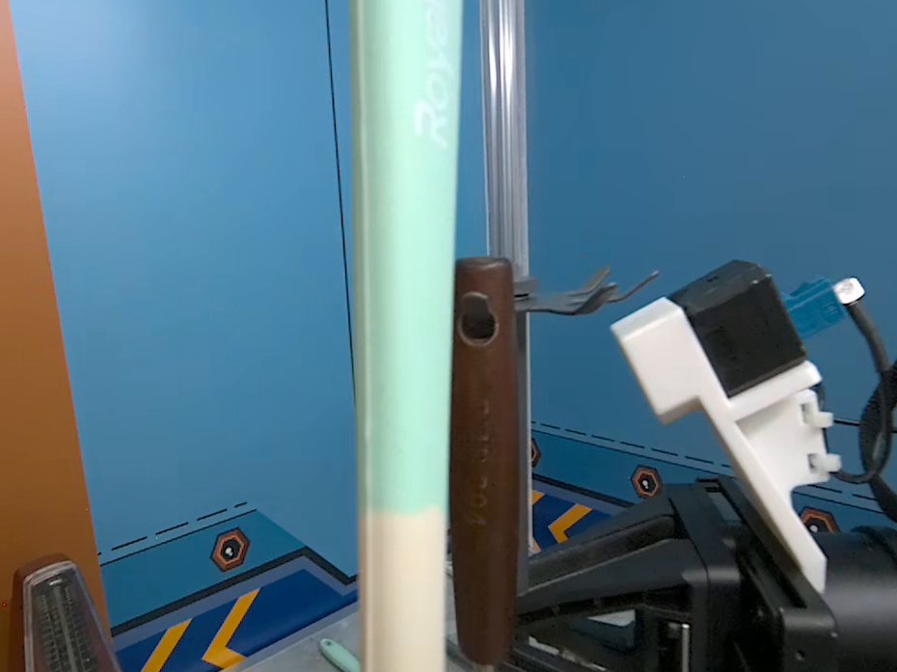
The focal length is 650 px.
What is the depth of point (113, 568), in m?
0.644
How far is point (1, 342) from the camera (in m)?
0.557
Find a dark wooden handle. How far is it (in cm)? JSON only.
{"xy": [486, 399], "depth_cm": 17.6}
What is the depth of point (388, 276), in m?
0.059
